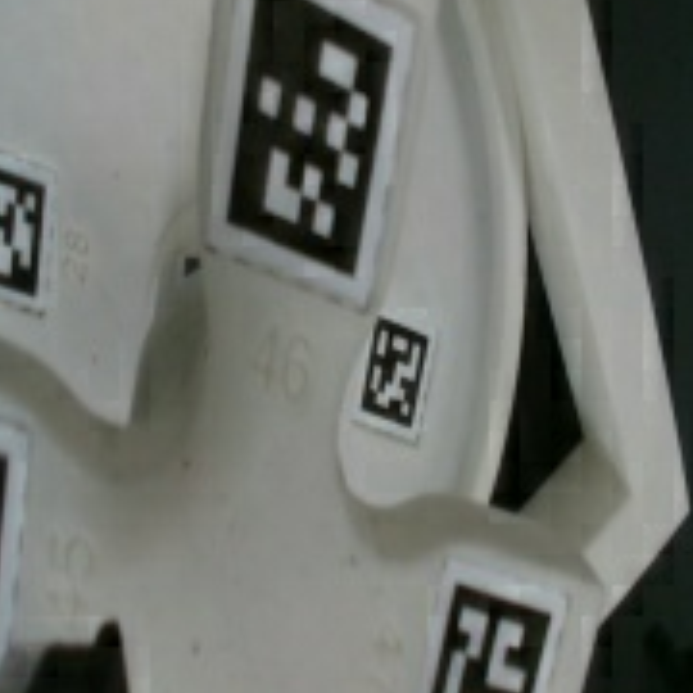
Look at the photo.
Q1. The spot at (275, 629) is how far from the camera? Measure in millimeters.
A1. The camera is 98 mm from the spot at (275, 629).

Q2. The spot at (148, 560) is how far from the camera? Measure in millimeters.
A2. The camera is 92 mm from the spot at (148, 560).

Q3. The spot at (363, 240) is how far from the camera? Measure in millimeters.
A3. The camera is 91 mm from the spot at (363, 240).

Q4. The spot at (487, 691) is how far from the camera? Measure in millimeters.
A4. The camera is 110 mm from the spot at (487, 691).

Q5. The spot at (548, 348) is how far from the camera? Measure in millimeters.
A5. The camera is 229 mm from the spot at (548, 348).

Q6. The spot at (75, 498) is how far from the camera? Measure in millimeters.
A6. The camera is 88 mm from the spot at (75, 498).

